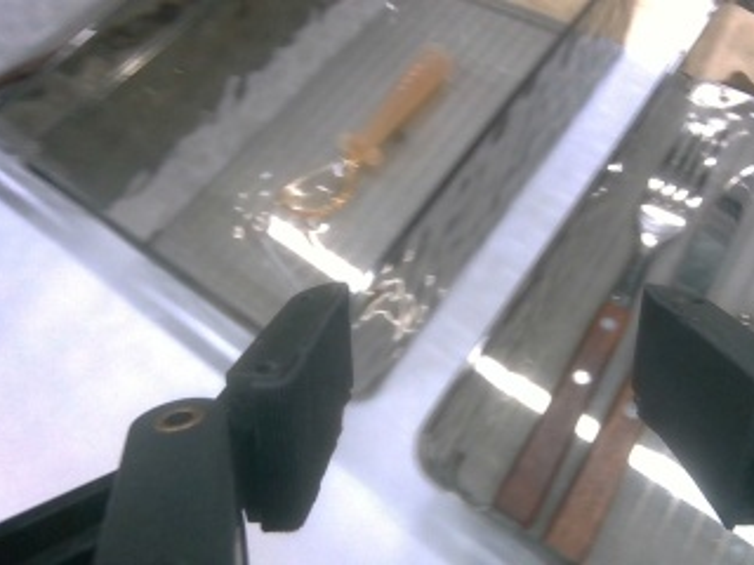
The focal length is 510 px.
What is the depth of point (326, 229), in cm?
26.1
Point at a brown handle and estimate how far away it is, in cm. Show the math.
Location: (526, 486)
Opposite edges: (510, 516), (616, 303)
Size in pixels = sqrt((616 - 510)^2 + (516 - 303)^2) = 238 px
Physical size: about 10.3 cm
Depth = focal length * physical size / size in pixels = 510 * 10.3 / 238 = 22.1 cm
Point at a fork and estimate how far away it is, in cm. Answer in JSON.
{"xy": [670, 203], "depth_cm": 25.4}
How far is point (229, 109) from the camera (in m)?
0.27
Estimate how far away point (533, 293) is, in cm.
17.1
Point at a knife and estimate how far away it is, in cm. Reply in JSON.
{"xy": [571, 535], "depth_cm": 19.5}
